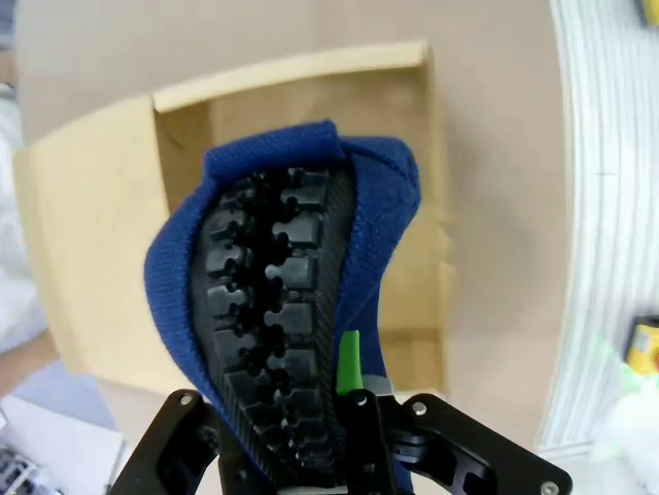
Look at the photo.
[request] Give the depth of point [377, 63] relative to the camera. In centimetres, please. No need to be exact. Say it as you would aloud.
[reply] Nineteen centimetres.
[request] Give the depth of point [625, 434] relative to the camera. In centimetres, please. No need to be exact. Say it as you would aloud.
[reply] Forty-one centimetres.
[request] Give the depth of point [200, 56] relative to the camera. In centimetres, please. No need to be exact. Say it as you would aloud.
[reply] Twenty-eight centimetres.
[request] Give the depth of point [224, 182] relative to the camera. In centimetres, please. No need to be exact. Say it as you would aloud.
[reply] Eight centimetres.
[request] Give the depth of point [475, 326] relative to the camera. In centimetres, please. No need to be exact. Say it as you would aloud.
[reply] Thirty-two centimetres.
